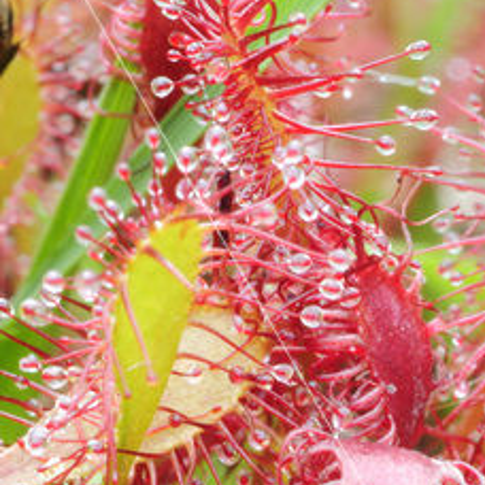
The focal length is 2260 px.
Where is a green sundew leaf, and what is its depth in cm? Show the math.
Pixel: (152, 324)
Edges: (122, 477), (177, 220)
Span in pixels = √((177 − 122)² + (477 − 220)²) = 263 px
True span ≈ 1.1 cm
Depth = focal length × true span ÷ span in pixels = 2260 × 1.1 ÷ 263 = 9.5 cm
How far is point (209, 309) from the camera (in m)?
0.097
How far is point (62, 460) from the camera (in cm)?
9.6
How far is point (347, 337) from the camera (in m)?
0.099
